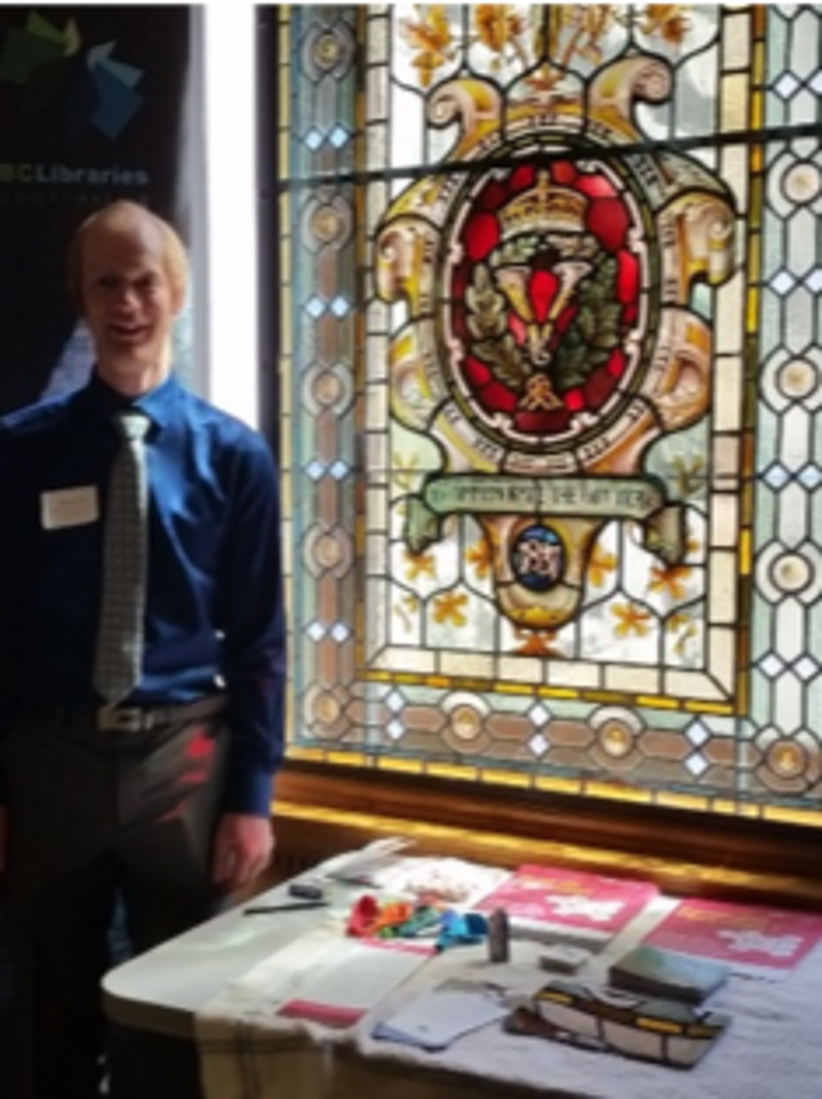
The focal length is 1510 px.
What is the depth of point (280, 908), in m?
2.09
